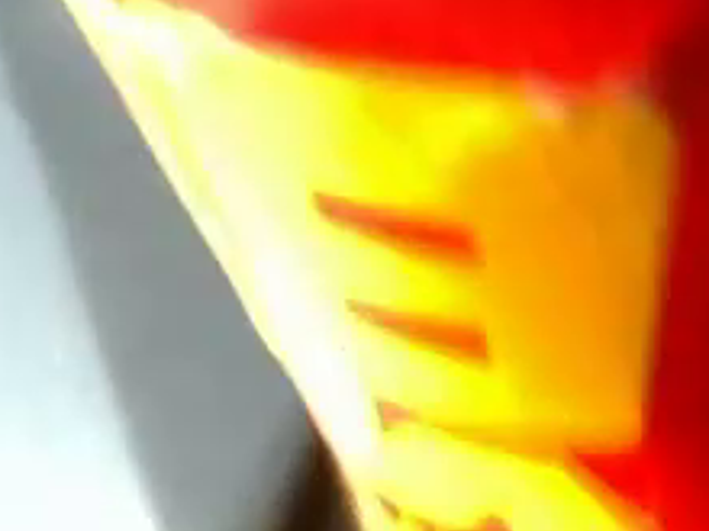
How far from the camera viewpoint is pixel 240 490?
0.620ft

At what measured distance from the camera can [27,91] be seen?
0.256 meters

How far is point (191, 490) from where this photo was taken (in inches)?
7.53

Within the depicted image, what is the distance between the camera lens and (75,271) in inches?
8.82

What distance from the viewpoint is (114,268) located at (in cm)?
22.2

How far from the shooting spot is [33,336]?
218 millimetres

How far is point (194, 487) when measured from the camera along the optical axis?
7.54 inches

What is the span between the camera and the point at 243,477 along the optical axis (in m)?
0.190
